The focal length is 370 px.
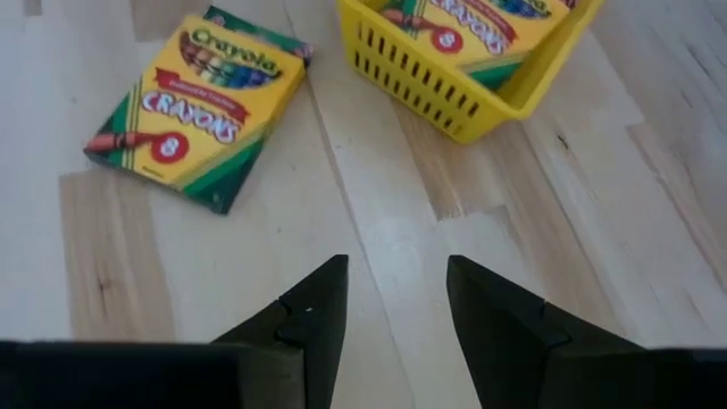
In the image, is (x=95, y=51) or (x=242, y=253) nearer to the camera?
(x=242, y=253)

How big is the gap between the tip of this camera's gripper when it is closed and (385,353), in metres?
0.084

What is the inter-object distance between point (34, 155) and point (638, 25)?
0.411m

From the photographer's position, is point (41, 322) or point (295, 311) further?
point (41, 322)

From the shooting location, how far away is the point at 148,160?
17.8 cm

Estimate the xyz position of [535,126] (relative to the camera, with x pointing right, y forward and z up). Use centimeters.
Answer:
(11.0, 23.7, 5.1)

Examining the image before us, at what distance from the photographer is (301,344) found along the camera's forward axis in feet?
0.191

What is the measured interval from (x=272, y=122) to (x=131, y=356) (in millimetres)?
177

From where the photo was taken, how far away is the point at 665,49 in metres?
0.284

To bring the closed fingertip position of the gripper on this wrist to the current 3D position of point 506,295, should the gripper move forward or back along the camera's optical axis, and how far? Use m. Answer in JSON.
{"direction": "back", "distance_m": 0.032}

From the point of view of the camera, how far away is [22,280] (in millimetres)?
160

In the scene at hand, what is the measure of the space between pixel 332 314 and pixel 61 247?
0.158 metres

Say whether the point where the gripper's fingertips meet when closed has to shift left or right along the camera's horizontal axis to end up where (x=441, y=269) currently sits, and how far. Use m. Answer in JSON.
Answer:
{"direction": "right", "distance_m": 0.030}

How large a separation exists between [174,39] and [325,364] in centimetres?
20.3

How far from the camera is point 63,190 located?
0.175 m

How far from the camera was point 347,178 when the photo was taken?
0.202m

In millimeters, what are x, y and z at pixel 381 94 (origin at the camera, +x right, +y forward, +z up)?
(10, 225, 67)

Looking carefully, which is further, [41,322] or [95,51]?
[95,51]

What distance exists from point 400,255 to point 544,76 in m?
0.113

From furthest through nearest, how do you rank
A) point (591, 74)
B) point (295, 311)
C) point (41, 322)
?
point (591, 74)
point (41, 322)
point (295, 311)

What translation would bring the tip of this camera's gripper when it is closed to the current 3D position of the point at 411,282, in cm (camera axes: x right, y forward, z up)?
(1.4, 8.0, -2.1)

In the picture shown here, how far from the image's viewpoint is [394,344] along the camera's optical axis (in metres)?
0.177

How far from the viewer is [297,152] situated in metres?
0.203

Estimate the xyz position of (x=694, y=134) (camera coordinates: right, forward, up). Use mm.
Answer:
(233, 258, 50)

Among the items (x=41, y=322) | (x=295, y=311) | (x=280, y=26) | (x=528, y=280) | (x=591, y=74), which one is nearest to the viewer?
(x=295, y=311)

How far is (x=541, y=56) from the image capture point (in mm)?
206

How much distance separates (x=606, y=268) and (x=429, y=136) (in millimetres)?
126
